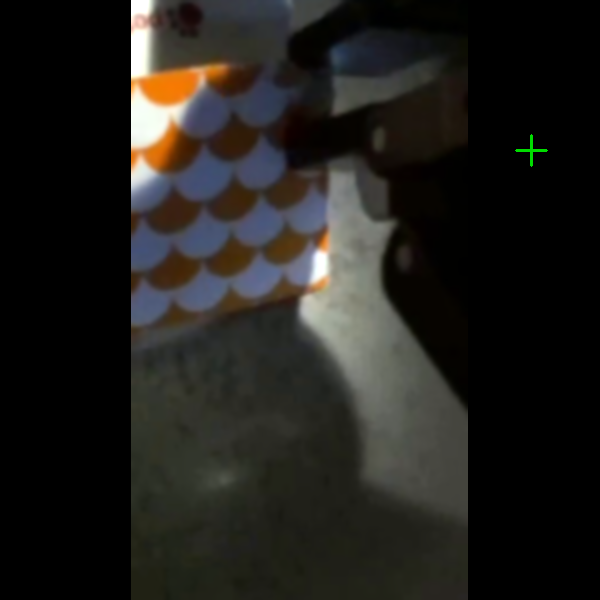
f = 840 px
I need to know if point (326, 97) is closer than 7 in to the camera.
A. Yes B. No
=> A. Yes
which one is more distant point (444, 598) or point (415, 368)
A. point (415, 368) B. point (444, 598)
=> A. point (415, 368)
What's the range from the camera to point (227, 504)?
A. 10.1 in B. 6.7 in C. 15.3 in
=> B. 6.7 in
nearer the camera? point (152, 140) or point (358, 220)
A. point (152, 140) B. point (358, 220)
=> A. point (152, 140)
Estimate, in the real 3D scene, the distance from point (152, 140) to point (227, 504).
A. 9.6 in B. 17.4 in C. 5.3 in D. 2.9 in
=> D. 2.9 in
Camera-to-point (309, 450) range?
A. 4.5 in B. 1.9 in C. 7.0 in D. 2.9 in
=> C. 7.0 in
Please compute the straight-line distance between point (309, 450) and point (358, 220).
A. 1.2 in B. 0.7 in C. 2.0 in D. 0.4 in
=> C. 2.0 in
